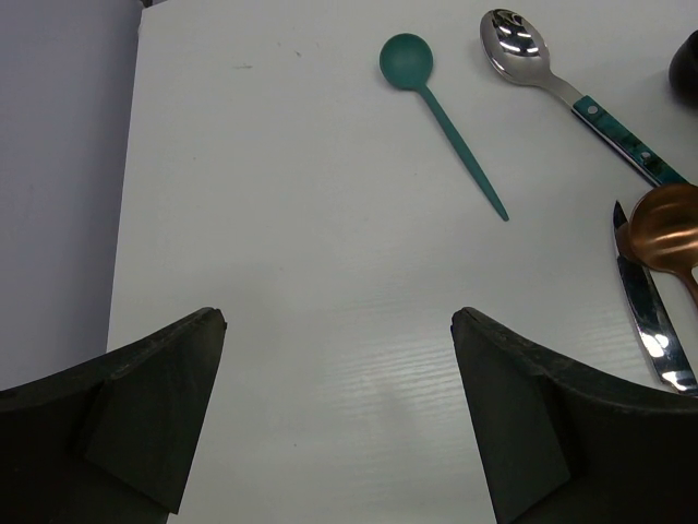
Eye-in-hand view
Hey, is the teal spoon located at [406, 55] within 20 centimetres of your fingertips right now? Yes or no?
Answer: No.
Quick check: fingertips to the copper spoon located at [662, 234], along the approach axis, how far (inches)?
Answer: Roughly 3.3 inches.
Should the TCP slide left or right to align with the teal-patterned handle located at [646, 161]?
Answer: Right.
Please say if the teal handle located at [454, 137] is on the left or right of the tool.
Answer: Right.
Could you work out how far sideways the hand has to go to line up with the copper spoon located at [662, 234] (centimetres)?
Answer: Right: 18.2 centimetres.
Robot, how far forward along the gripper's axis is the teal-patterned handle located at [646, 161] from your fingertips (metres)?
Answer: Roughly 0.135 metres.
